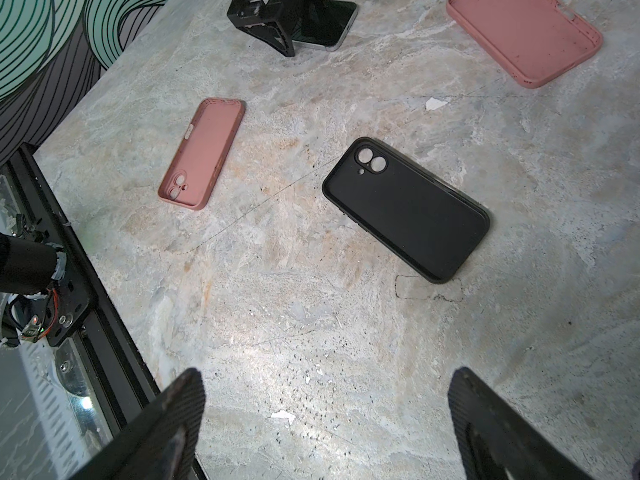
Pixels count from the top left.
Q: Which half of the picture (left or right) would you mask so that the part of the pink case at pixel (538, 39) stays visible?
A: left
Q: Which side border of the image, left or right, has less space between it and the phone case at pixel (430, 224)?
A: right
